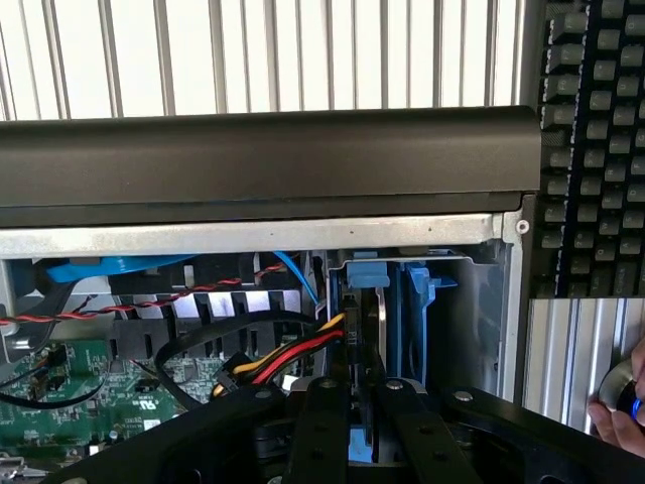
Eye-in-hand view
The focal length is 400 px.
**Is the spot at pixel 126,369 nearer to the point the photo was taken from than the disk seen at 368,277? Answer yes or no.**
No

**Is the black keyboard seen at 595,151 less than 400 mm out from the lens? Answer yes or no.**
Yes

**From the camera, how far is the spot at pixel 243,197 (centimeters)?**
Roughly 13.7 cm

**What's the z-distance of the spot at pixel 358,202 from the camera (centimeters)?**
Roughly 13.9 cm

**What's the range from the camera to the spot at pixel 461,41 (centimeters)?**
Roughly 29.8 cm

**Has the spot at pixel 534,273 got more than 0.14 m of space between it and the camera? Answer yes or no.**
Yes

